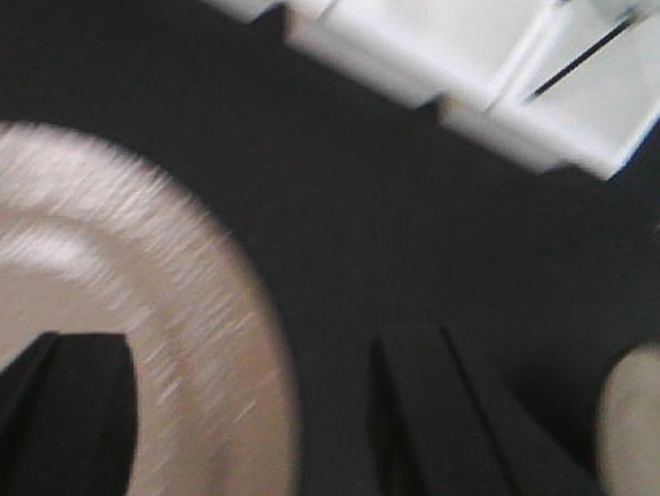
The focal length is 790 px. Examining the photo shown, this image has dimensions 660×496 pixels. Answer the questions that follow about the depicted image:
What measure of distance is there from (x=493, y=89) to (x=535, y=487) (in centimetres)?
52.0

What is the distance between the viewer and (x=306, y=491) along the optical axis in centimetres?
42.8

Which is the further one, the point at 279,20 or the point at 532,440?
the point at 279,20

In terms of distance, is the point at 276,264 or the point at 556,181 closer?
the point at 276,264

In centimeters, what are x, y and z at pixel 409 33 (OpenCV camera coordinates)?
(5.2, -14.1, 52.0)

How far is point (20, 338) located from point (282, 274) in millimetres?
184

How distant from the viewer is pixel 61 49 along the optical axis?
15.82 inches

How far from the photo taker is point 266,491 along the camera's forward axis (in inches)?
13.71

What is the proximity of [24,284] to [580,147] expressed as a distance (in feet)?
1.555

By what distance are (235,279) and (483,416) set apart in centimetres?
28.0

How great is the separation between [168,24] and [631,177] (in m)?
0.554

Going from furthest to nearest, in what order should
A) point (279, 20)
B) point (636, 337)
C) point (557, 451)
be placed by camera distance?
point (636, 337), point (279, 20), point (557, 451)

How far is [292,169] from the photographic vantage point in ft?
1.622

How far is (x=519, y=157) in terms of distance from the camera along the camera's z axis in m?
0.694

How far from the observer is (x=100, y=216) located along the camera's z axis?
338 millimetres

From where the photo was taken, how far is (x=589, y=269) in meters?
0.704

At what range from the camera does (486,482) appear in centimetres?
8.6

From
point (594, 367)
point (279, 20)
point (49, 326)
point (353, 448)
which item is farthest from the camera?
point (594, 367)

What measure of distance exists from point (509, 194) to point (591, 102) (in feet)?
0.337

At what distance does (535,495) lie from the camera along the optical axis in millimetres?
85

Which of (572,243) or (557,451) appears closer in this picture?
(557,451)

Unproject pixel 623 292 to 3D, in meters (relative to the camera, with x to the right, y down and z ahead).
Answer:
(0.254, 0.037, 0.729)

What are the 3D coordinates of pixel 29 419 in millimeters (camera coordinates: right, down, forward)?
(-36, 21, 95)
